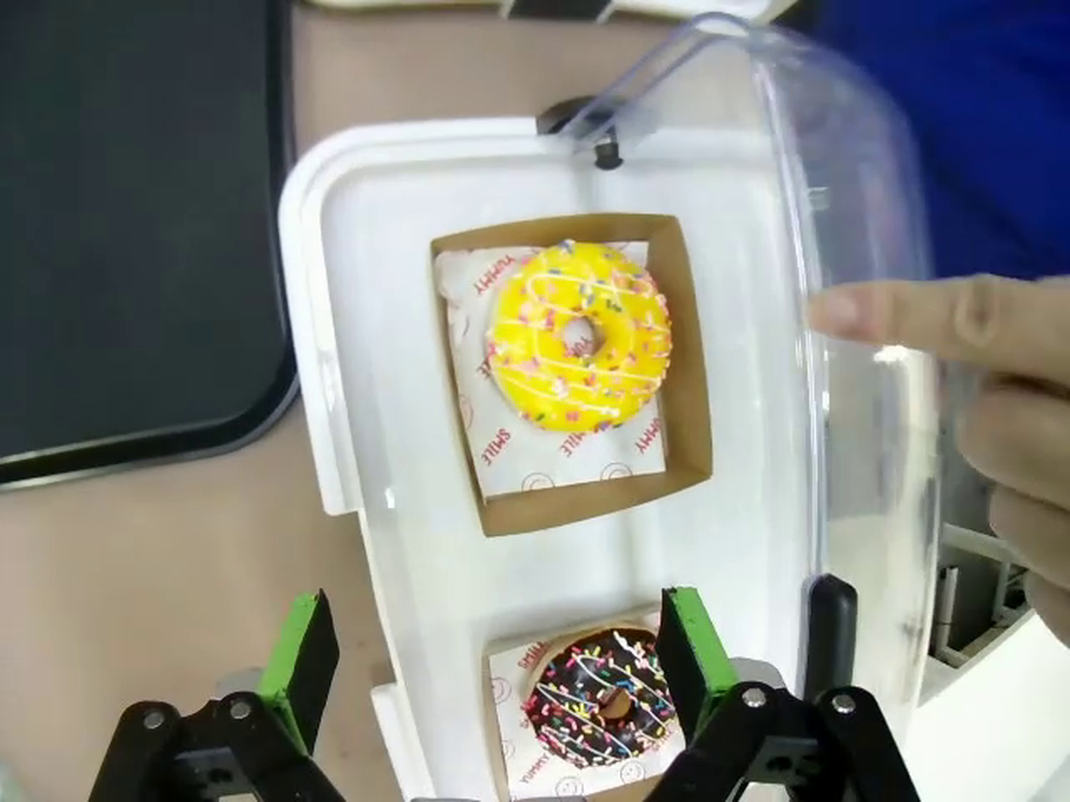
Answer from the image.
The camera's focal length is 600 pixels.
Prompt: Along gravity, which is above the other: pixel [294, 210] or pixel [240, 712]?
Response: pixel [240, 712]

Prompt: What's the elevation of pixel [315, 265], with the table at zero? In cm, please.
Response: 2.2

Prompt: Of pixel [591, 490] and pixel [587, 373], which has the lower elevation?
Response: pixel [591, 490]

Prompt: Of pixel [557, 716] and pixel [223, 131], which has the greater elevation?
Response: pixel [557, 716]

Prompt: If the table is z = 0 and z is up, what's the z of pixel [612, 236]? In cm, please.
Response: 2.4

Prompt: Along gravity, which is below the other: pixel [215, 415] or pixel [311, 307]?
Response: pixel [215, 415]

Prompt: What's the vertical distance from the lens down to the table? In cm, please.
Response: 30.7

